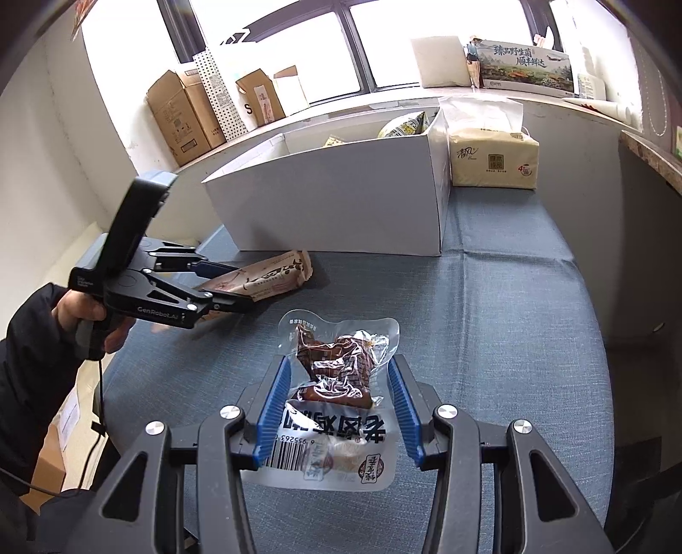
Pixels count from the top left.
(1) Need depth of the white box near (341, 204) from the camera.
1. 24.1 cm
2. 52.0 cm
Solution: 1. 24.1 cm
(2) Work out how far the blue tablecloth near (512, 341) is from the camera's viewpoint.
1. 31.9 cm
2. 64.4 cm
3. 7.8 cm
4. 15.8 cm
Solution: 4. 15.8 cm
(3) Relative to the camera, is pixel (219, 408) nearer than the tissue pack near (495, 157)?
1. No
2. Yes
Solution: 2. Yes
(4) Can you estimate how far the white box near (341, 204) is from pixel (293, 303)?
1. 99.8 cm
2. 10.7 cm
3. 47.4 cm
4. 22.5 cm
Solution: 2. 10.7 cm
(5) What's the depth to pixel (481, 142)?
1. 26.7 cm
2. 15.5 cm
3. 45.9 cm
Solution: 1. 26.7 cm
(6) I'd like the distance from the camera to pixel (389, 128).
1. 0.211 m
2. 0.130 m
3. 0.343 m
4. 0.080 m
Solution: 1. 0.211 m
